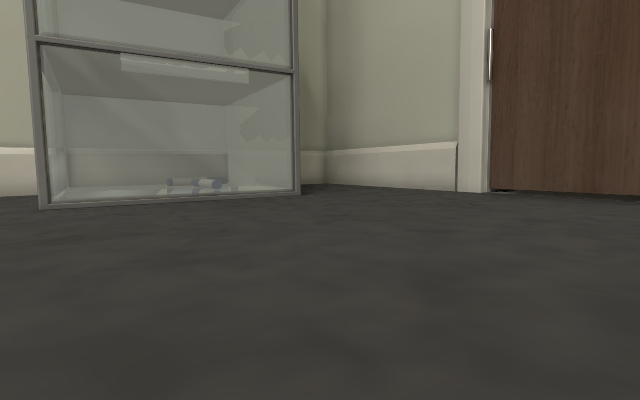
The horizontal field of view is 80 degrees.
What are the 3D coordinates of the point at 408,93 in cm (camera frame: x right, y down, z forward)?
(20.3, -24.4, 86.8)

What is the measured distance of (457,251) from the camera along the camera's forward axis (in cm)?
23.4

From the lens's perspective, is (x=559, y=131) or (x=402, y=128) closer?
(x=559, y=131)

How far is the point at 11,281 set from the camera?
0.599ft

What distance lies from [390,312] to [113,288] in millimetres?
123

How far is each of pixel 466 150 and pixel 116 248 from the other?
643 mm

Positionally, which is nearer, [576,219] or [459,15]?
[576,219]

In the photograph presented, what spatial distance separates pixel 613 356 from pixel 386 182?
32.81 inches

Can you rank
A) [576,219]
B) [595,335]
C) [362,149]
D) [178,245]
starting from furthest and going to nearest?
[362,149] → [576,219] → [178,245] → [595,335]

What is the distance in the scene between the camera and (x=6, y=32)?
765 millimetres

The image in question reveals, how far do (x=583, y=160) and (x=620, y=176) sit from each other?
0.174 ft

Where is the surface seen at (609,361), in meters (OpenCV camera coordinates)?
(0.078, 0.044, 0.102)

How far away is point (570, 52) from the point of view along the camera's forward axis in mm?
576

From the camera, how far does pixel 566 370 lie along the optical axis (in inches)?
3.87

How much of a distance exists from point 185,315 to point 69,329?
3.7 cm

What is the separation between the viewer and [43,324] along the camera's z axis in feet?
0.43

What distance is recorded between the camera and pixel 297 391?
0.09m

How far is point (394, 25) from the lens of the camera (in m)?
0.90

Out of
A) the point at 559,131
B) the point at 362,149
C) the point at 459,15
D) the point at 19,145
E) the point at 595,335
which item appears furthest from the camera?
the point at 362,149

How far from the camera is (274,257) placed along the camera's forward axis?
0.22 meters

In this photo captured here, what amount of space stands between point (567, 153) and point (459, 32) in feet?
1.04

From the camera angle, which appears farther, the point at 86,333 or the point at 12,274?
the point at 12,274

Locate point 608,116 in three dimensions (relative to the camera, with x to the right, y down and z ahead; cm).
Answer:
(41.0, -11.9, 53.9)
